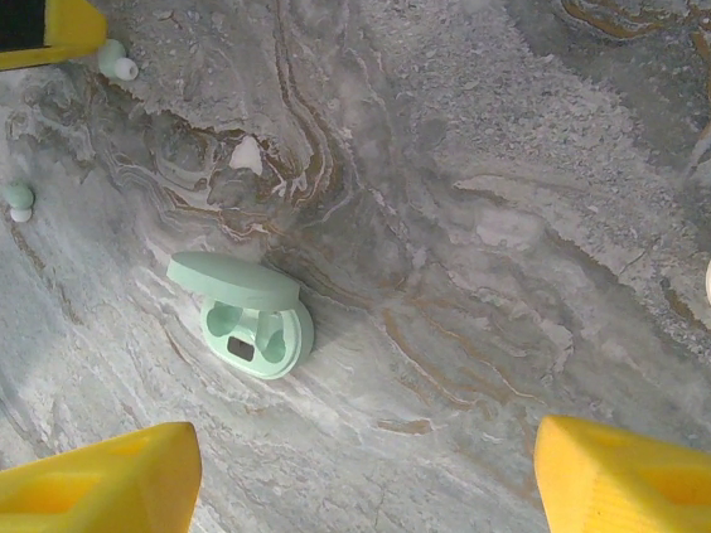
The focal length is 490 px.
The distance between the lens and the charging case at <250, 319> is 9 in.
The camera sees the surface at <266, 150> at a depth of 9 in.
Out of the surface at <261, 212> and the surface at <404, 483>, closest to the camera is the surface at <404, 483>.
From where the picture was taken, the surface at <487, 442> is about 8 in away.
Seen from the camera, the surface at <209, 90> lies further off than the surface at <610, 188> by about 3 in.
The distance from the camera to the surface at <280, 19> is 9 in.
